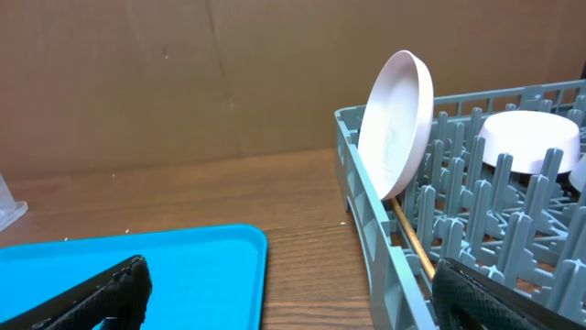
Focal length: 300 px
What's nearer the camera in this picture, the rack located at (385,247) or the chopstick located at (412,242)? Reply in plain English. That's the rack.
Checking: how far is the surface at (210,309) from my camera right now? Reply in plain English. Roughly 30.2 centimetres from the viewpoint.
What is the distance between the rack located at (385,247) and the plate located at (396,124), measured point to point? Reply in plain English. I'd say 21.1 centimetres.
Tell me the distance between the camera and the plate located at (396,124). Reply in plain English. Close to 38.2 centimetres.
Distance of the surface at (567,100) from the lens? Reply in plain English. The surface at (567,100) sits about 48.9 centimetres away.
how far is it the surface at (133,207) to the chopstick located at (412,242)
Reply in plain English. About 45.1 centimetres apart.
